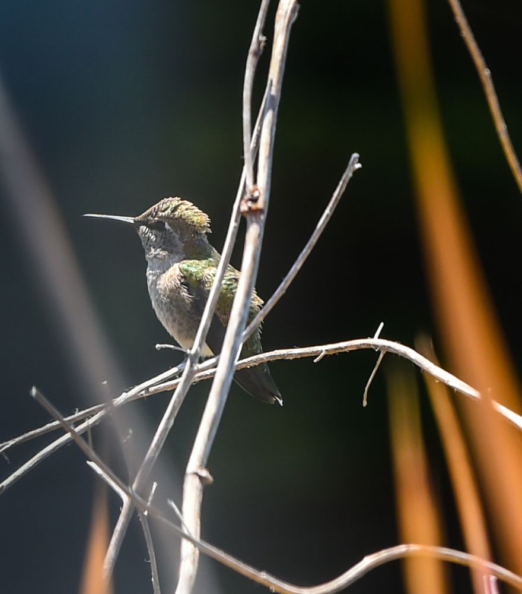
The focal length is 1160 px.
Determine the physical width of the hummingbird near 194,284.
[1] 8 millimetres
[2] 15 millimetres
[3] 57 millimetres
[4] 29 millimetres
[4] 29 millimetres

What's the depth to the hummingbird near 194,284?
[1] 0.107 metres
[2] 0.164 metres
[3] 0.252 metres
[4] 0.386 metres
[4] 0.386 metres

